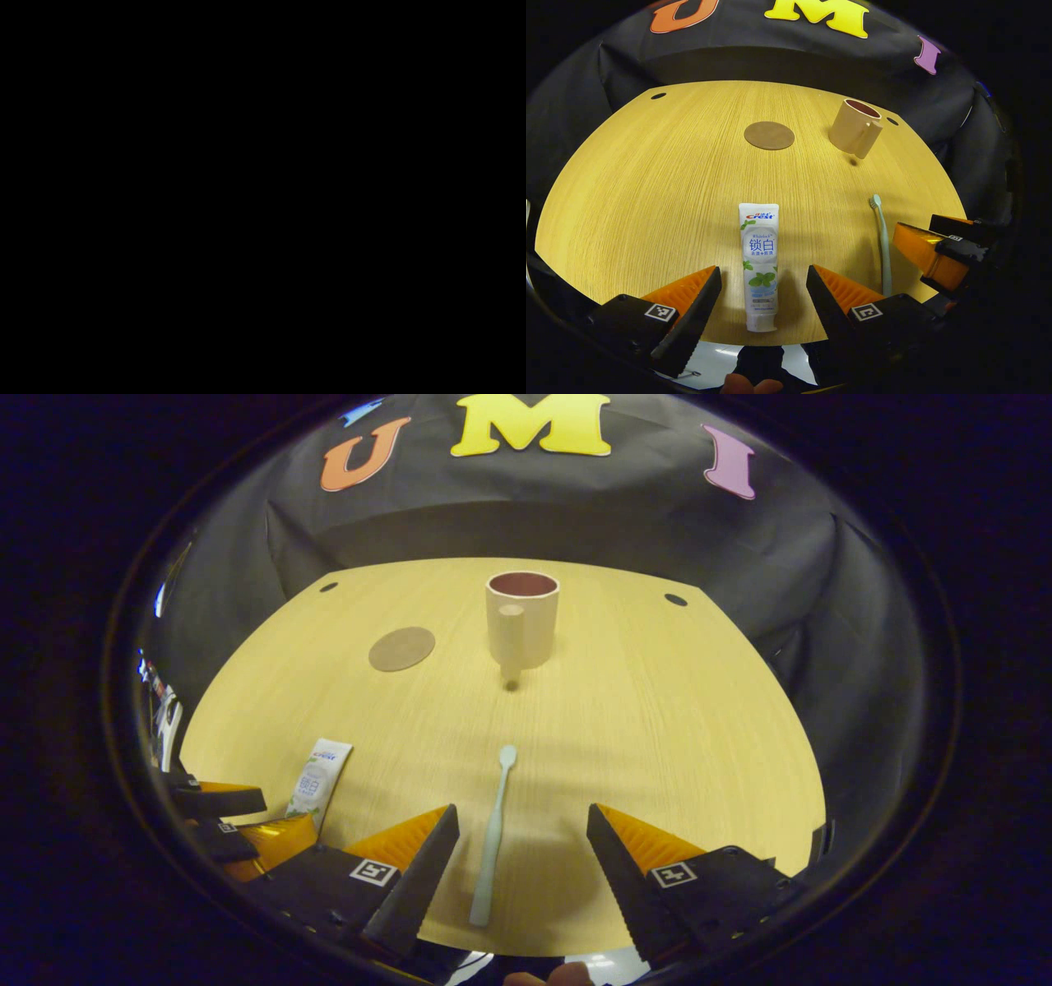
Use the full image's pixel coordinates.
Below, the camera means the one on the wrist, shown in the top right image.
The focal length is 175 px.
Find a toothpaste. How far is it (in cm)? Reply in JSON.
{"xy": [760, 267], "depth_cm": 14.5}
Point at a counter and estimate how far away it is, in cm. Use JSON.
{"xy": [653, 191], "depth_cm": 20.9}
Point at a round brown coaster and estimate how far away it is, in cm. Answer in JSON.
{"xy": [769, 135], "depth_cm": 29.1}
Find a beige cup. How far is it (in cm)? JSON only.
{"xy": [855, 129], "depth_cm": 24.6}
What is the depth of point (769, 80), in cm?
47.1
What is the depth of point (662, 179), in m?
0.221
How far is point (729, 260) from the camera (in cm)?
17.6
